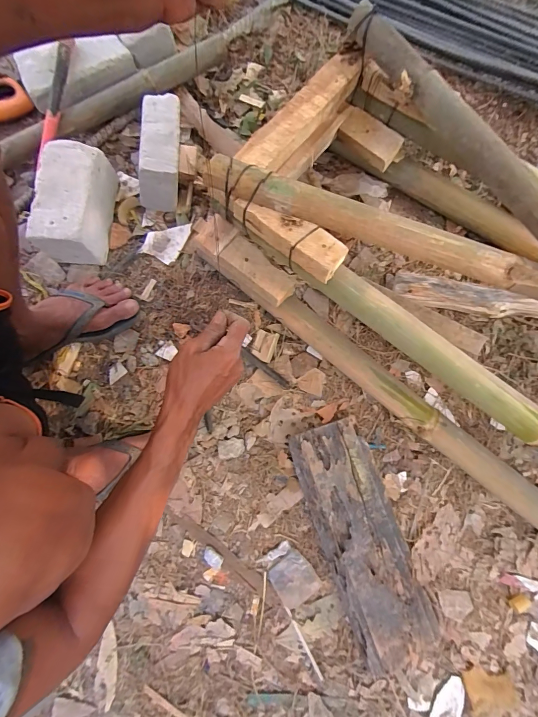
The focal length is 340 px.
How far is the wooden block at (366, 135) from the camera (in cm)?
66.4
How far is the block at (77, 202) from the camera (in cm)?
65.2
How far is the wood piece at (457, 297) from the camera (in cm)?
66.7
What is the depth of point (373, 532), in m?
0.544
